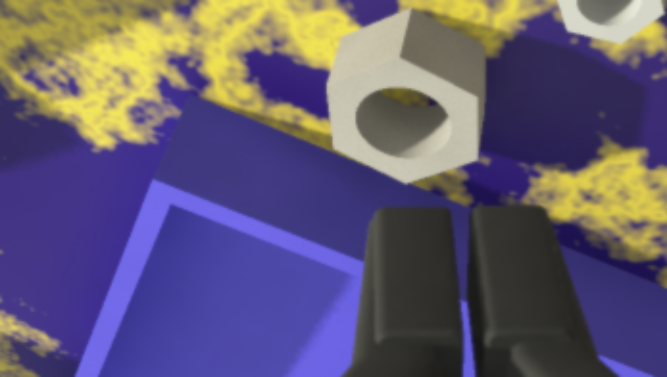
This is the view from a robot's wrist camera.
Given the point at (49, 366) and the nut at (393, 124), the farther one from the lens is the point at (49, 366).
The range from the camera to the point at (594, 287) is two hundred seventy-nine millimetres.
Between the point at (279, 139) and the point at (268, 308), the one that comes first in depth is the point at (279, 139).
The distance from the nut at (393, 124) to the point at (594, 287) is sixty-nine millimetres.
